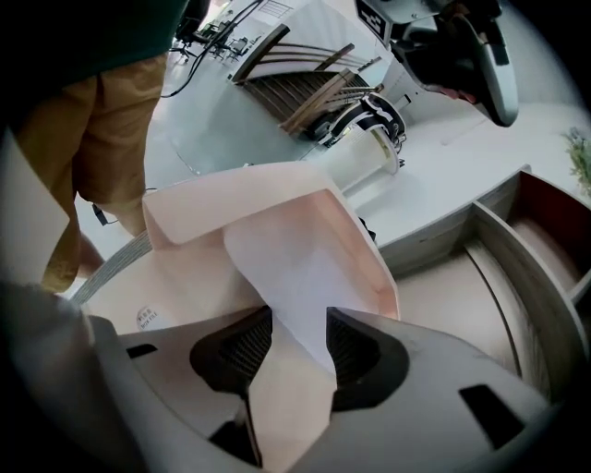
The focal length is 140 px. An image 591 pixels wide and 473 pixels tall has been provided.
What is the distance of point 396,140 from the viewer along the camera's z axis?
57.0cm

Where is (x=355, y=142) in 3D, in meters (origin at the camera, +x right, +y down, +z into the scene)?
(0.324, -0.547, 0.673)

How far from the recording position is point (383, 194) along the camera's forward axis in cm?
92.6

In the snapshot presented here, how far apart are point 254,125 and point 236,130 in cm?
31.0

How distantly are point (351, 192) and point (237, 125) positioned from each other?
156.2 centimetres

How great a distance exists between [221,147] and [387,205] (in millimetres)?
1558

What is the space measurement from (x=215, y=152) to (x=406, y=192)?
1622mm

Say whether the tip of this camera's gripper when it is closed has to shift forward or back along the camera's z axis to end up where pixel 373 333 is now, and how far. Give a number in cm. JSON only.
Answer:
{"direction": "back", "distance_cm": 5.5}

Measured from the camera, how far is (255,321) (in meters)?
0.076

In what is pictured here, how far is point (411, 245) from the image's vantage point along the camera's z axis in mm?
325

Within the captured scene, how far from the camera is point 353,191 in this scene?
1.473 meters

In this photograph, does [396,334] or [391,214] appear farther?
[391,214]

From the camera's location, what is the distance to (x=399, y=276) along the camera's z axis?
36.8 centimetres

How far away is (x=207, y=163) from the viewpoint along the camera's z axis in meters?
1.052

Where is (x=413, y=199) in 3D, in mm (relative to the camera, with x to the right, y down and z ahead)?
(638, -219, 631)

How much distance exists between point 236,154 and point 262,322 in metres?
1.607

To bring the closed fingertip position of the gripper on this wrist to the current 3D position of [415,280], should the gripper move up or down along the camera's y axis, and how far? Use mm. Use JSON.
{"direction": "down", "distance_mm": 70}

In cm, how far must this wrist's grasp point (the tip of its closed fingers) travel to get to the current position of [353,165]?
91.5

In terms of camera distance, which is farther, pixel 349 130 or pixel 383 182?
pixel 383 182

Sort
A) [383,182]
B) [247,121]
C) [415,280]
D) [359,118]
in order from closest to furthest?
[415,280], [359,118], [383,182], [247,121]

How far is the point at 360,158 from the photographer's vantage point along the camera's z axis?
728 millimetres

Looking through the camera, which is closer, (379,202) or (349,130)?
(349,130)

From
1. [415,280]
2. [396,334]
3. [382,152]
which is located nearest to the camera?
[396,334]

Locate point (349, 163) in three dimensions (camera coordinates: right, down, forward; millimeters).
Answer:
(319, -465, 782)

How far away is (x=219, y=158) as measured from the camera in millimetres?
1126

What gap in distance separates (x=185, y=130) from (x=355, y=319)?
69.79 inches

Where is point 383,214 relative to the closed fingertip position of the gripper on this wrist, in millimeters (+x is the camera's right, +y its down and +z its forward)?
(510, -192, 635)
